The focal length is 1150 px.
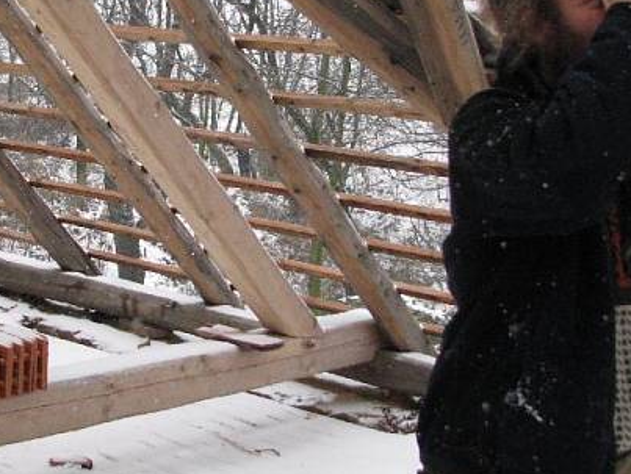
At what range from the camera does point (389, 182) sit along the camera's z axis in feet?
34.7

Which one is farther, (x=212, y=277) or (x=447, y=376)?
(x=212, y=277)

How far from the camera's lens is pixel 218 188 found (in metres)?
3.59

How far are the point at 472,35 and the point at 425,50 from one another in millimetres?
114

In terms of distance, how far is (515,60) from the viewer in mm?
1587

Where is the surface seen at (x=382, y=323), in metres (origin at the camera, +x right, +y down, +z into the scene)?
(0.26, 0.34, 4.58)

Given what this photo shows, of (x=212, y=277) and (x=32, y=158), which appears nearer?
(x=212, y=277)

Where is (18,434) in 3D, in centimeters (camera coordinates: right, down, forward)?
(-87, 58, 333)

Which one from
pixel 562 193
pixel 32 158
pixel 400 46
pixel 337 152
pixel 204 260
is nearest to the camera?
pixel 562 193

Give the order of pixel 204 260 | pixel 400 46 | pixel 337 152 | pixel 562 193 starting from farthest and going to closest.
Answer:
pixel 204 260 > pixel 337 152 > pixel 400 46 > pixel 562 193

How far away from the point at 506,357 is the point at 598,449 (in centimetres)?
16

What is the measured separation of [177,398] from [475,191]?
2.53 metres

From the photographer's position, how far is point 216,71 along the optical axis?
11.6 feet

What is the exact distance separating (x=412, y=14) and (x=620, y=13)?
49.2 inches

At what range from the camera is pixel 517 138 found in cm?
146

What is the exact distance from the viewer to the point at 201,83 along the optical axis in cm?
435

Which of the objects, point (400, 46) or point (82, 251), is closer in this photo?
point (400, 46)

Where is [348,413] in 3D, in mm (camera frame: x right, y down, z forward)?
(120, 667, 4414)

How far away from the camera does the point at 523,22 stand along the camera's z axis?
1.59m

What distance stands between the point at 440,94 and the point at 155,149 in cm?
98

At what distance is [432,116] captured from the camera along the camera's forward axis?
3.01m

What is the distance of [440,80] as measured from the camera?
2783 mm

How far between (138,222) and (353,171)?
2.31 meters
